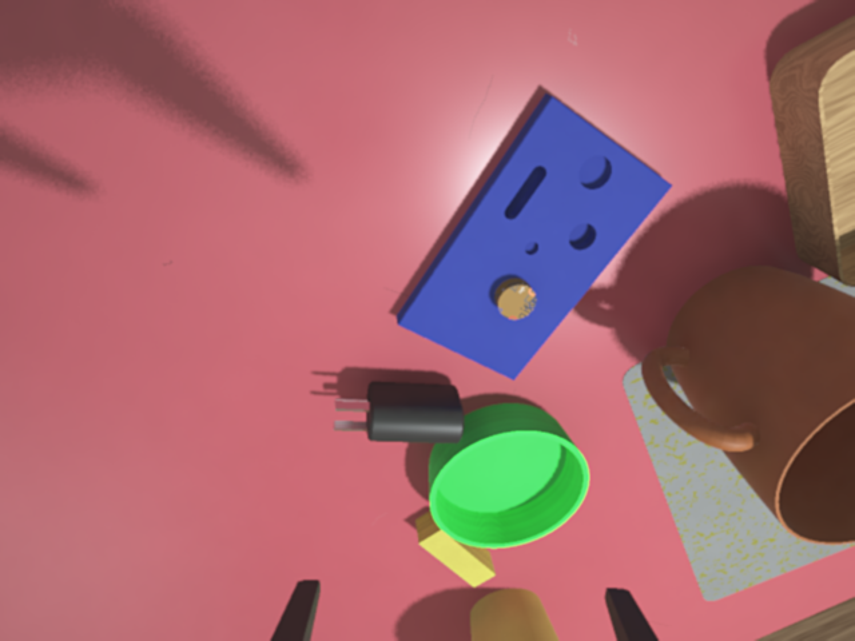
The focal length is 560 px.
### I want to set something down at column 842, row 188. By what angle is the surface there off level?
0 deg.

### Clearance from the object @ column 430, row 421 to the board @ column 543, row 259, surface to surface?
0.7 inches.

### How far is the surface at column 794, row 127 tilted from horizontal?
90 deg.

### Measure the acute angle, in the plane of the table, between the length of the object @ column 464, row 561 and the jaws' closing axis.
52 deg.

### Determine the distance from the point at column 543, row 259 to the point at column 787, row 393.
4.5 inches.

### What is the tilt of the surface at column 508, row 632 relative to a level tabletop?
83 deg.

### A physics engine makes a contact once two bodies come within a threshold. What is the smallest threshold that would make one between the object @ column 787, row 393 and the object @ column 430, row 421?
3.5 inches.

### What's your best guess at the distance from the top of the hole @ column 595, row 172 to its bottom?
0.2 inches.

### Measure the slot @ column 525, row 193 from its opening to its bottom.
0.3 inches.

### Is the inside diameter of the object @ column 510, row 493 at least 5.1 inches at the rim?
No.

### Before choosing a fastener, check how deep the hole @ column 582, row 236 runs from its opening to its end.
0.3 inches.

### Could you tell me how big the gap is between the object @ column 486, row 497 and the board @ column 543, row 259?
0.8 inches.

